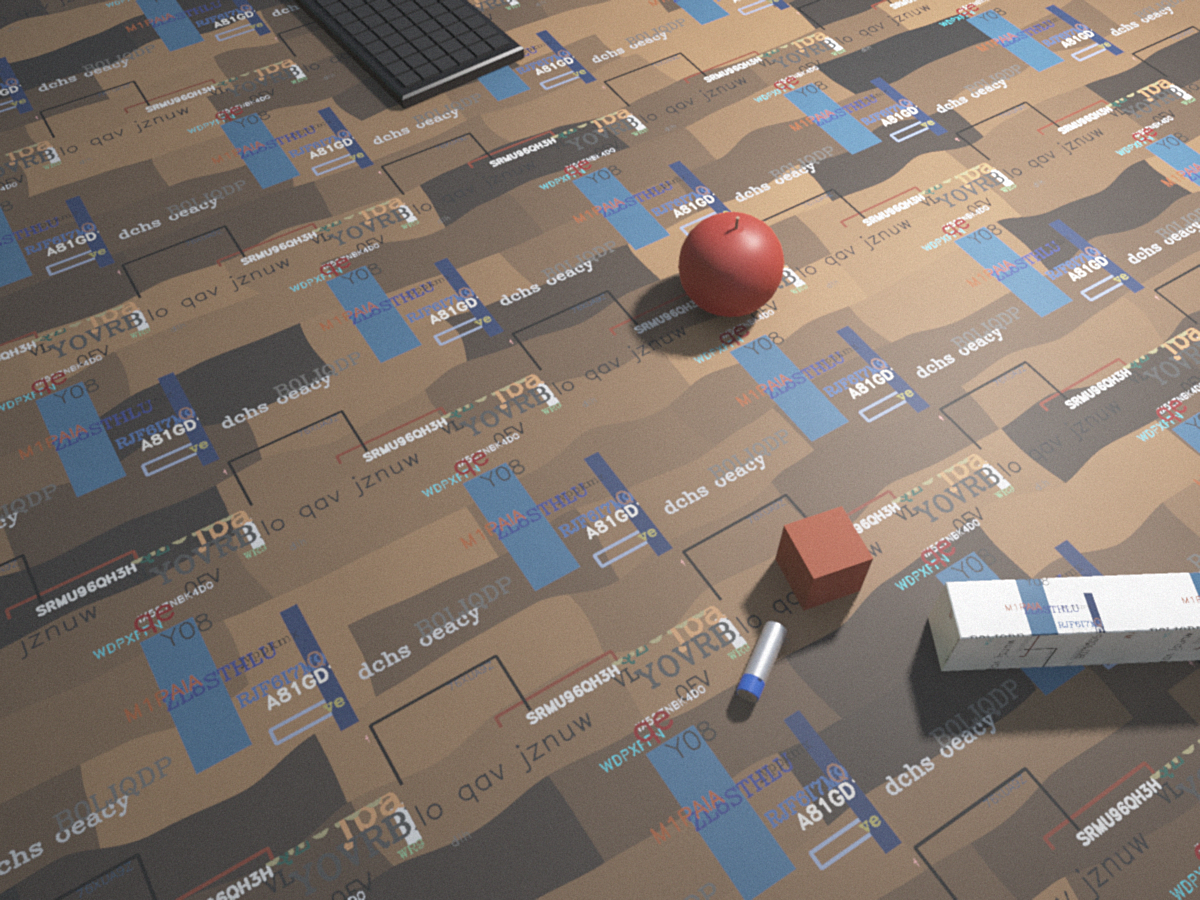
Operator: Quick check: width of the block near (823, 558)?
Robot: around 54 mm
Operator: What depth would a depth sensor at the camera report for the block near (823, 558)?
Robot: around 686 mm
